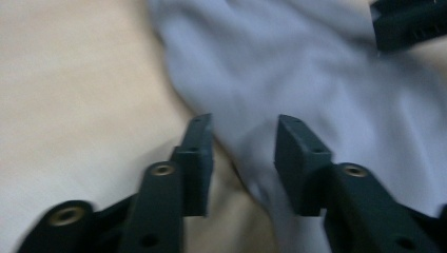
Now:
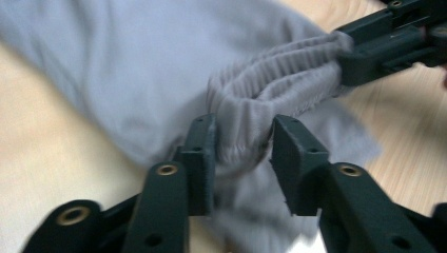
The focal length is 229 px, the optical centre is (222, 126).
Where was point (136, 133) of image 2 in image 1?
hidden
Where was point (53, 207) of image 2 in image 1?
hidden
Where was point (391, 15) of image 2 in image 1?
moved
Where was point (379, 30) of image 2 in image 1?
moved
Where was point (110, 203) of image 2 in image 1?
hidden
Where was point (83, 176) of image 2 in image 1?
hidden
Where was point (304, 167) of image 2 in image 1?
on the gripper
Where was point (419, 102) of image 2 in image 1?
out of view
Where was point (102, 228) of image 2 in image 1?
on the gripper
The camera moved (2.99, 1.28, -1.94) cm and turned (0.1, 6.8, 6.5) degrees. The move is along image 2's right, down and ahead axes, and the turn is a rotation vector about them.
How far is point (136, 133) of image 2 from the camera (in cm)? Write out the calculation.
Same point in image 1: hidden, so can't triangulate
Depth ≈ 13.9 cm
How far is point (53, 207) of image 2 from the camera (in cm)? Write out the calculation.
Same point in image 1: hidden, so can't triangulate
Depth ≈ 12.3 cm
